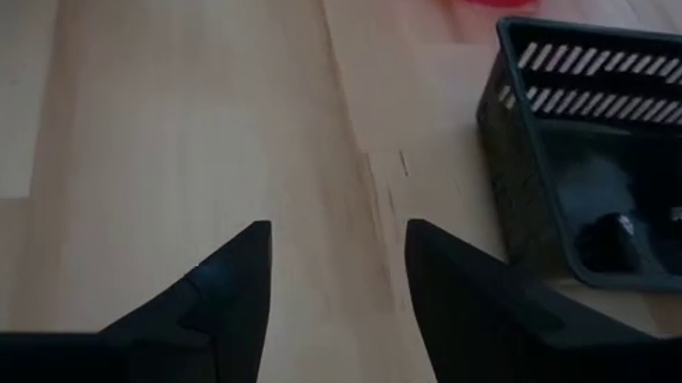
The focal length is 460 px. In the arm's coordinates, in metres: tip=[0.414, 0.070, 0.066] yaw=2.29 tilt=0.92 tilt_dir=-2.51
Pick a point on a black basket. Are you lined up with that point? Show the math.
Black basket: at (609, 110)
Where the gripper would land if lowered vertically: (297, 314)
Offset right in the picture: about 0.155 m
Offset up in the picture: about 0.101 m
Picture right, in the arm's axes = (cos(yaw), sin(yaw)) = (cos(2.29), sin(2.29)) = (-0.659, 0.752)
Picture up, in the arm's axes = (-sin(yaw), cos(yaw)) = (-0.752, -0.659)
Move = offset right * picture right + offset up * picture up = 0.155 * (-0.659, 0.752) + 0.101 * (-0.752, -0.659) = (-0.178, 0.050) m
Target = tip + move = (0.414, 0.070) + (-0.178, 0.050) = (0.236, 0.120) m
Distance to move = sqrt((-0.178)^2 + 0.050^2) = 0.185 m
Lined up (within 0.02 m)? 0.185 >= 0.02, so no
